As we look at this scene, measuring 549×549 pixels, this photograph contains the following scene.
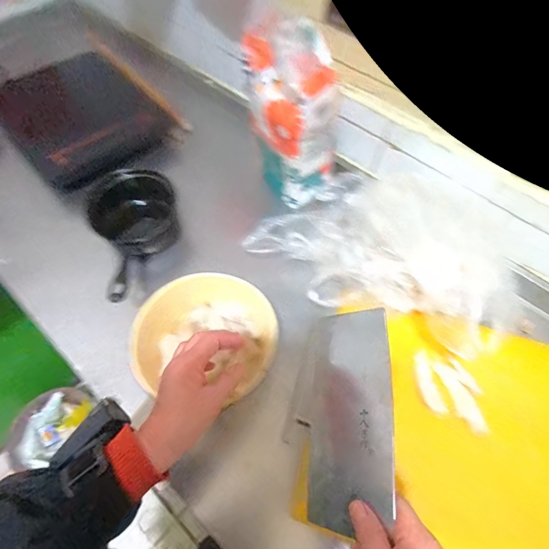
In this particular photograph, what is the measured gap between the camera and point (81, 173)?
66.3 cm

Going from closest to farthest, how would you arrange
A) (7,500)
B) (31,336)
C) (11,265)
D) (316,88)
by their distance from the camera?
(7,500) < (316,88) < (11,265) < (31,336)

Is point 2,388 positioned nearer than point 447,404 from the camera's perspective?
No

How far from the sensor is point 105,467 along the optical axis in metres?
0.280

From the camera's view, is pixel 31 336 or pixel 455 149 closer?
pixel 455 149

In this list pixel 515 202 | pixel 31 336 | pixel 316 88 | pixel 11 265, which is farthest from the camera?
pixel 31 336

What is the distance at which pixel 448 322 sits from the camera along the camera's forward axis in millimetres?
461

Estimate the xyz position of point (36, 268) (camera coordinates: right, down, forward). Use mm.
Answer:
(-466, -13, 685)

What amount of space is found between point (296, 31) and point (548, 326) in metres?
0.597

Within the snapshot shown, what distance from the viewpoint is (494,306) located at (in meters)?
0.487

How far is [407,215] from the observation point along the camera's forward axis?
1.629 ft

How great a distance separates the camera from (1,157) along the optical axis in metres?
0.743

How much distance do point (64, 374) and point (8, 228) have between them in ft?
1.612

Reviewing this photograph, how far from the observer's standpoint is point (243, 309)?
523 millimetres

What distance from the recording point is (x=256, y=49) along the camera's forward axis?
0.483m

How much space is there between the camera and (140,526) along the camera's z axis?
3.308 ft

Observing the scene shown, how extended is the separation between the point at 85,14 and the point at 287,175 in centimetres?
94.1

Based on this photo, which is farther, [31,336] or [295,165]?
[31,336]

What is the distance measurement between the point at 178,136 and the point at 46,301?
45.5 centimetres

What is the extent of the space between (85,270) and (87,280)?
0.095 feet

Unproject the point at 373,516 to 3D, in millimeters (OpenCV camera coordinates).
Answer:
(83, 201, 291)

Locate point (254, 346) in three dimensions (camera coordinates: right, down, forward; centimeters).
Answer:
(-2.9, 10.7, 51.5)

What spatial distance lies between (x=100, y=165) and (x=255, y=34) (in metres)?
0.396
